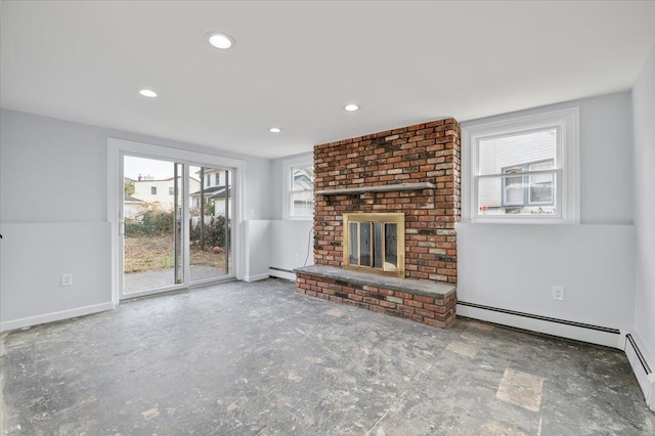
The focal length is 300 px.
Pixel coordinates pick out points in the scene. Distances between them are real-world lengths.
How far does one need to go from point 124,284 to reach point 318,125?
3361 mm

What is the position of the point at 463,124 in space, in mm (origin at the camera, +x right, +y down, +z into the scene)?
(1609, -1111, 3572)

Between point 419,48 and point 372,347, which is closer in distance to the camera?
point 419,48

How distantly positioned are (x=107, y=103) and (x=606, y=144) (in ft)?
15.7

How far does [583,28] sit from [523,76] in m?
0.62

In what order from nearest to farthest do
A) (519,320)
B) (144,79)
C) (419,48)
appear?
(419,48) < (144,79) < (519,320)

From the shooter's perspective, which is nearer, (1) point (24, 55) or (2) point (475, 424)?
(2) point (475, 424)

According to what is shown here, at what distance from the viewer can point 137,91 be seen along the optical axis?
2.71 metres

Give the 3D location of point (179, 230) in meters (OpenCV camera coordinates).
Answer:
(-2.26, 0.20, 4.60)

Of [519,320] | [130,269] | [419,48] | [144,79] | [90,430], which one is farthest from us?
[130,269]

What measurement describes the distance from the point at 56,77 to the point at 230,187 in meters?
3.04

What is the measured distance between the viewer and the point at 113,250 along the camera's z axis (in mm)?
3820

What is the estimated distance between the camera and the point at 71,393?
1.97 m

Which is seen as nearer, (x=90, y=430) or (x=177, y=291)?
(x=90, y=430)

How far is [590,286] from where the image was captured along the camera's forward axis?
277cm

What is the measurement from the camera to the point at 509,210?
3.33m

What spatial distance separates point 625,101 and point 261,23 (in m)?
3.20

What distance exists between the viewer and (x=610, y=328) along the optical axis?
268 centimetres

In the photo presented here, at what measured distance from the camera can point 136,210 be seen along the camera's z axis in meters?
4.17

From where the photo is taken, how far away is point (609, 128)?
2.76 m

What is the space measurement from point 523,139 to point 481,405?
272 cm

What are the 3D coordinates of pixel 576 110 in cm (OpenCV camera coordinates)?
(240, -104, 290)

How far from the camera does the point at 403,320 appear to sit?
3.33 meters
